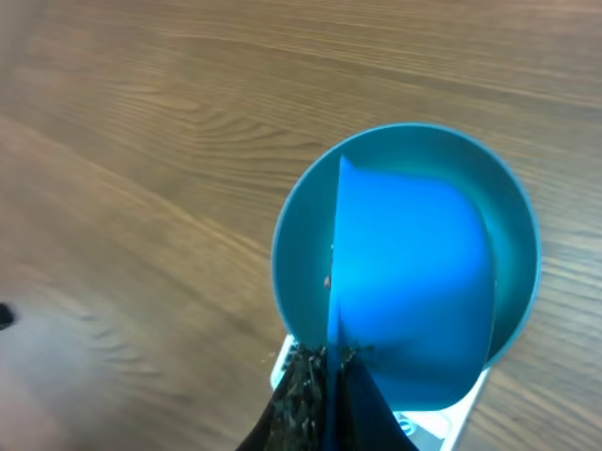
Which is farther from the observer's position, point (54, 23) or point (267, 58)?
point (54, 23)

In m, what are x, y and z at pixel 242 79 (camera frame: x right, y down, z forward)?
(-0.068, -0.174, 0.490)

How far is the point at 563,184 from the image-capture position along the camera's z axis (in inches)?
11.72

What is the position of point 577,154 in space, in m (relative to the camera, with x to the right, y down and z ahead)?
(0.217, -0.056, 0.298)

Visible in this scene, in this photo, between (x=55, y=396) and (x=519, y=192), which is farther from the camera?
(x=55, y=396)

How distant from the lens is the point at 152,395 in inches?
17.27

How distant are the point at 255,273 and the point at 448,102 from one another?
0.812 ft

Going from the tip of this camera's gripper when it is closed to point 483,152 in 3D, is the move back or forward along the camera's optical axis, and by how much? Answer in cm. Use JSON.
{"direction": "forward", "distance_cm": 13.8}

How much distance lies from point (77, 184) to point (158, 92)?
6.86 inches

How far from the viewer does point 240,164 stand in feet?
1.503

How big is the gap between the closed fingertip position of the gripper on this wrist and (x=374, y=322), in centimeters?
1.5

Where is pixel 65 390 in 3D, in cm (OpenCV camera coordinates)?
(-27.4, 19.4, 50.1)

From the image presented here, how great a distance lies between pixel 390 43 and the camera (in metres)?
0.405

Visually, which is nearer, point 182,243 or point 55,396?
point 182,243

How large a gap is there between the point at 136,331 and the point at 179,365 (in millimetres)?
76

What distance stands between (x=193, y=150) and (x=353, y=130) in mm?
204

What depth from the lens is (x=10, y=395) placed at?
0.545 m

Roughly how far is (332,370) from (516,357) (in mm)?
264

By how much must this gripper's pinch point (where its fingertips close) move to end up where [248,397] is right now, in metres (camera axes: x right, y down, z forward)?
(-0.056, 0.126, 0.289)

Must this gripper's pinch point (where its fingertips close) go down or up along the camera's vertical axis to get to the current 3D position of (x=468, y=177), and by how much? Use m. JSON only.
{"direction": "up", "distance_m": 0.068}

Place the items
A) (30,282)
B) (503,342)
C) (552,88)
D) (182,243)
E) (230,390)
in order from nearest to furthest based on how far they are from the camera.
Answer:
(503,342) < (552,88) < (230,390) < (182,243) < (30,282)

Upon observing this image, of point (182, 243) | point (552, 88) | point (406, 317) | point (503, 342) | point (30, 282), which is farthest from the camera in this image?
point (30, 282)

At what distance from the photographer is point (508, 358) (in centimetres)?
28.9

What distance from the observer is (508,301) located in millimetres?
242

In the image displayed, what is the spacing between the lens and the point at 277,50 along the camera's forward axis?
47.6 cm

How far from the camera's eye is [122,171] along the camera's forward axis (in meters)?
0.552

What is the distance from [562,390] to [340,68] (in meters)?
0.353
